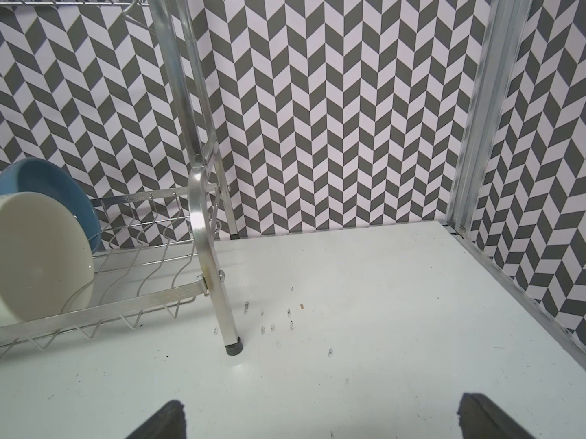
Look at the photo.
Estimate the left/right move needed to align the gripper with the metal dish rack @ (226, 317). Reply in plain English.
That's 0.066 m left.
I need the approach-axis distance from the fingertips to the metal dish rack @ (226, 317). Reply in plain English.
Around 0.131 m to go.
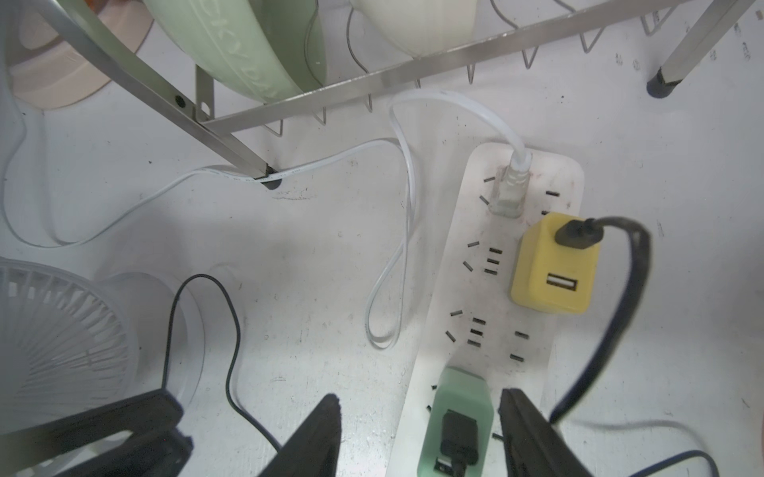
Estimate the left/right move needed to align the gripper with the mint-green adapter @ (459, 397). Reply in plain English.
That's 0.030 m right.
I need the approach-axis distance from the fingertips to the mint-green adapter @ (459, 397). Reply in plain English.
Around 0.030 m to go.
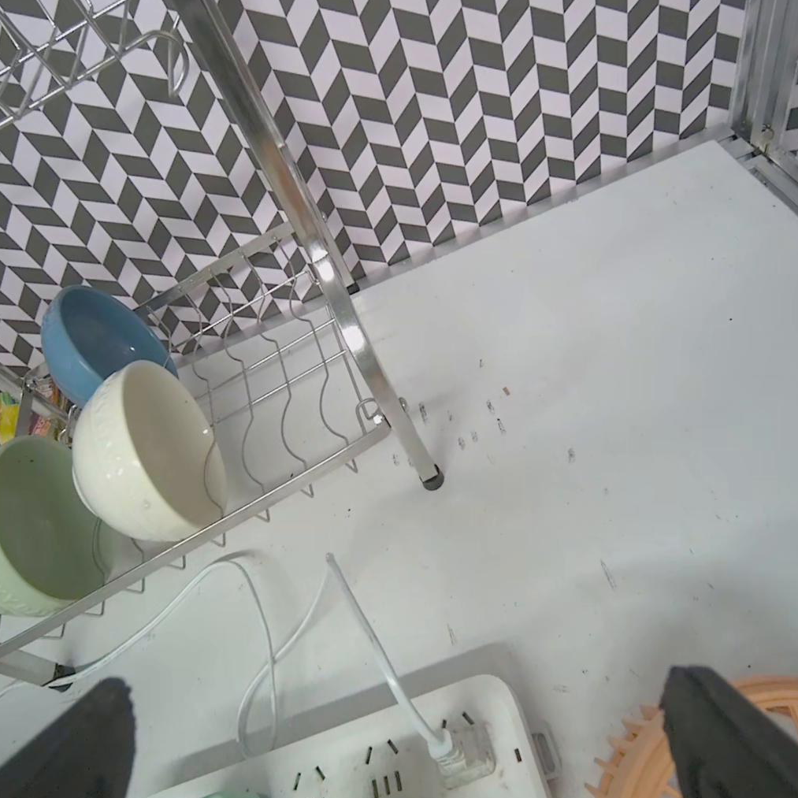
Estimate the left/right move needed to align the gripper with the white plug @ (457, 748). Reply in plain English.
That's 0.051 m right.
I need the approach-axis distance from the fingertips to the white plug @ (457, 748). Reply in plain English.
Around 0.096 m to go.
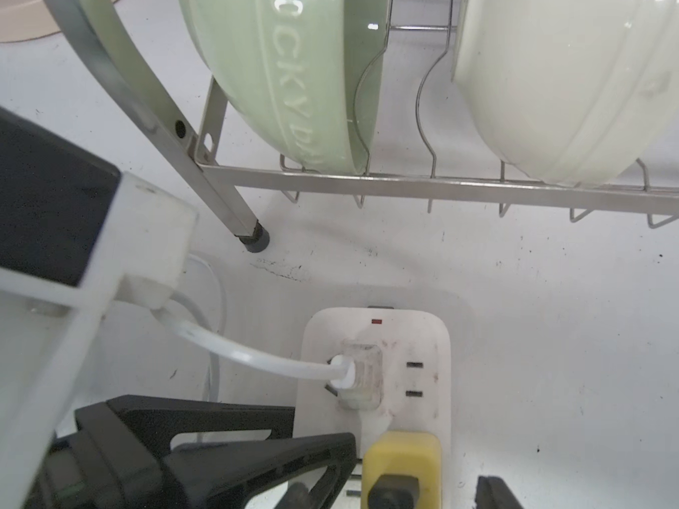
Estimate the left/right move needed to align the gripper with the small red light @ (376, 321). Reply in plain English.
That's 0.006 m right.
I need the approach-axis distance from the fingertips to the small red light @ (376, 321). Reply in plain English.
Around 0.098 m to go.
